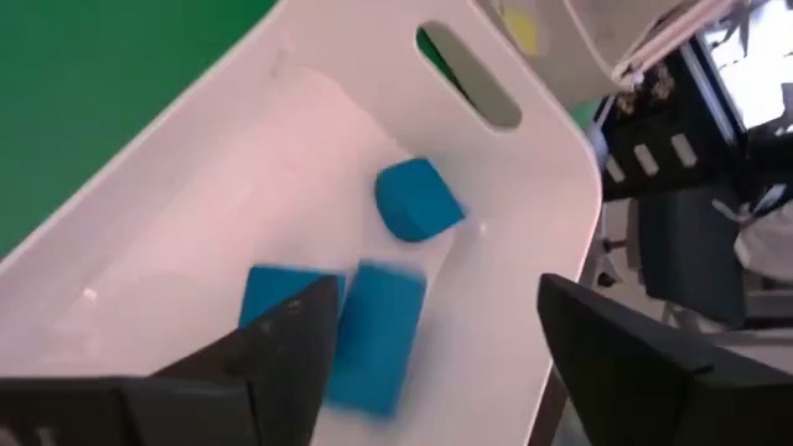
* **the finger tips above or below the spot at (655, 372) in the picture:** Above.
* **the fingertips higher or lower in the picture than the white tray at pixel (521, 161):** Lower.
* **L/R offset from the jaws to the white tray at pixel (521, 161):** 1.6 inches right.
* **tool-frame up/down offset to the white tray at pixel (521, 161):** 0.9 inches up.
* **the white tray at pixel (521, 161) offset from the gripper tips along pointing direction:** 2.8 inches.
